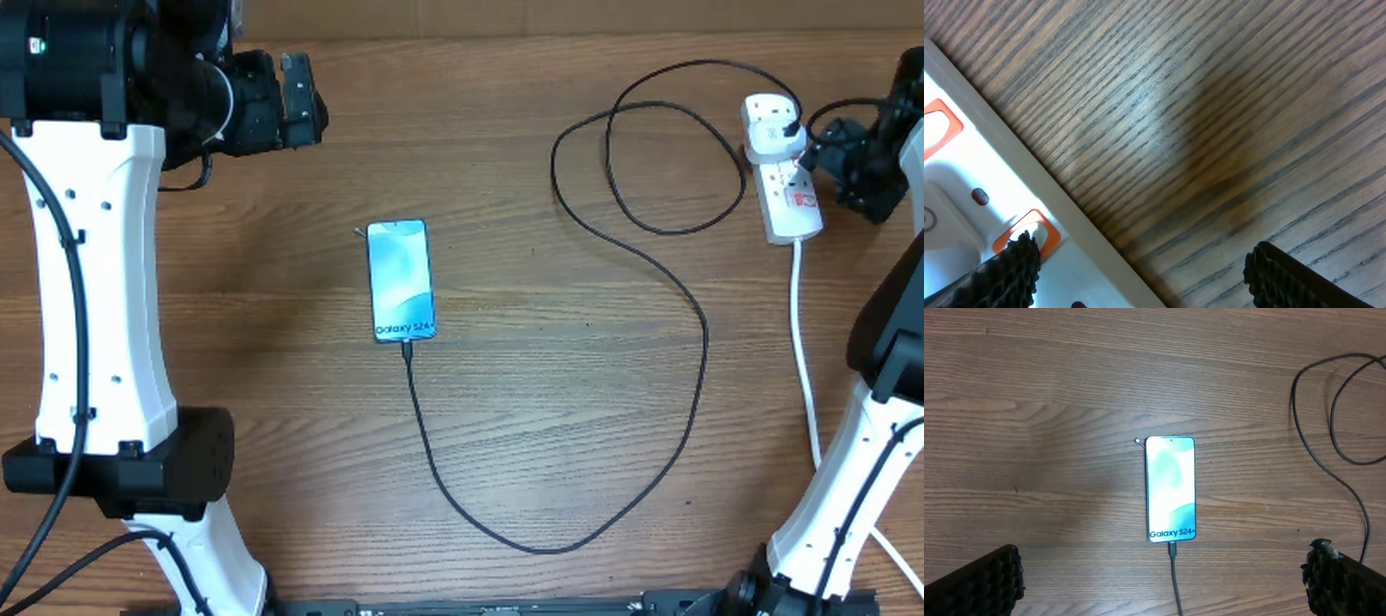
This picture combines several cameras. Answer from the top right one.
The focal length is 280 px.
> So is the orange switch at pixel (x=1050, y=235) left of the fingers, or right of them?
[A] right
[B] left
B
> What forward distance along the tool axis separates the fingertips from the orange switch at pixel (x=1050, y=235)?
1.0 cm
